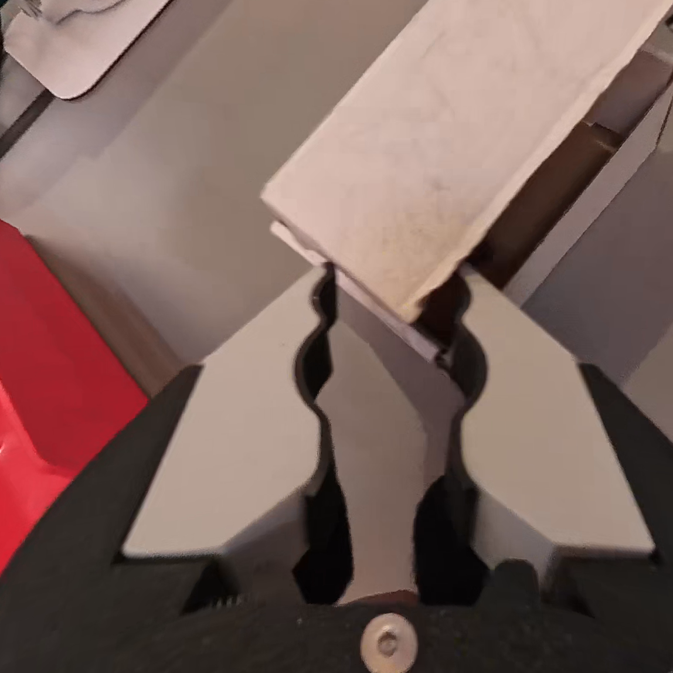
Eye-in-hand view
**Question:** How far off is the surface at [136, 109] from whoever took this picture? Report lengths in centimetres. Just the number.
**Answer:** 38.0

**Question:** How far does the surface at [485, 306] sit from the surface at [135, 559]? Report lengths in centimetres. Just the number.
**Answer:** 8.3

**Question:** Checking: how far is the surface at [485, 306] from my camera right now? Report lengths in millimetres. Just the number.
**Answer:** 109

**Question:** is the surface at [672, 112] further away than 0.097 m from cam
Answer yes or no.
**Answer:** yes

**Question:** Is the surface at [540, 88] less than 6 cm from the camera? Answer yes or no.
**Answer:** no

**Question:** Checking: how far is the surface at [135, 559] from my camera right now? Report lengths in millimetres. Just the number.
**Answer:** 67

